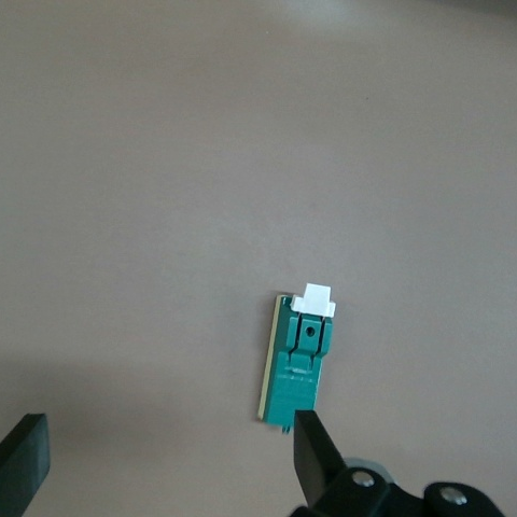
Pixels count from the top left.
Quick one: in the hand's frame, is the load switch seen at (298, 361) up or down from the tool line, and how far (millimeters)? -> down: 45 mm
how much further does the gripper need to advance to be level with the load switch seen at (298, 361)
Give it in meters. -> 0.208 m
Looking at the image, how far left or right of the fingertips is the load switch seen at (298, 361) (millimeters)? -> right: 99 mm
